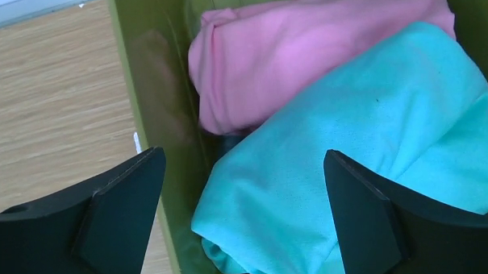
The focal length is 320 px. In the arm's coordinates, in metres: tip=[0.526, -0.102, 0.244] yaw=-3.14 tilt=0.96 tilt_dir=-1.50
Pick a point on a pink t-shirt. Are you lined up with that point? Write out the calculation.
Pink t-shirt: pixel (311, 46)
Going straight down, the gripper lands at: (254, 152)
Error right in the image: about 0.044 m
Error up in the image: about 0.087 m
Image right, in the arm's axes = (cos(yaw), sin(yaw)) = (cos(-3.14), sin(-3.14)) = (-1.000, -0.002)
Image up, in the arm's axes = (-sin(yaw), cos(yaw)) = (0.002, -1.000)
Move = error right * image right + error up * image up = 0.044 * (-1.000, -0.002) + 0.087 * (0.002, -1.000) = (-0.044, -0.087) m
Goal = tip + move = (0.526, -0.102) + (-0.044, -0.087) = (0.482, -0.189) m
Distance to move = sqrt((-0.044)^2 + (-0.087)^2) = 0.097 m
Lined up (within 0.02 m)? 0.097 >= 0.02, so no
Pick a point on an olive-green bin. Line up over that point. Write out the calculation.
Olive-green bin: pixel (142, 70)
Going straight down, the gripper lands at: (254, 152)
Error right in the image: about -0.081 m
Error up in the image: about 0.059 m
Image right, in the arm's axes = (cos(yaw), sin(yaw)) = (cos(-3.14), sin(-3.14)) = (-1.000, -0.002)
Image up, in the arm's axes = (-sin(yaw), cos(yaw)) = (0.002, -1.000)
Move = error right * image right + error up * image up = -0.081 * (-1.000, -0.002) + 0.059 * (0.002, -1.000) = (0.081, -0.059) m
Goal = tip + move = (0.526, -0.102) + (0.081, -0.059) = (0.607, -0.161) m
Distance to move = sqrt(0.081^2 + (-0.059)^2) = 0.100 m
Lined up to begin with (within 0.02 m)? 0.100 >= 0.02, so no
